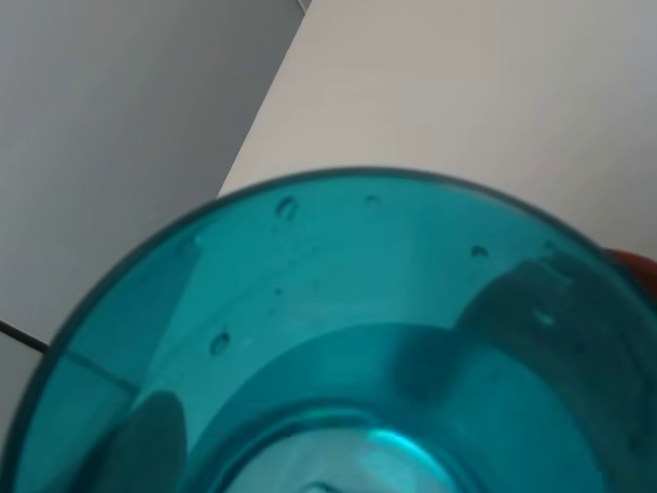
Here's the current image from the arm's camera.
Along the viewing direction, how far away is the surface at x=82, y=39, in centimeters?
45.1 cm

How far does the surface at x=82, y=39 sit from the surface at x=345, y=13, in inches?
7.3 in

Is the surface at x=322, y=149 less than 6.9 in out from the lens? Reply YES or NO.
NO

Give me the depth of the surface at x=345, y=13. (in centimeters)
48.2 cm

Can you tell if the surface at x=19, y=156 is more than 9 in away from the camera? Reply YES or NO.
YES

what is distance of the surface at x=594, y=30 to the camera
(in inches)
14.8 in

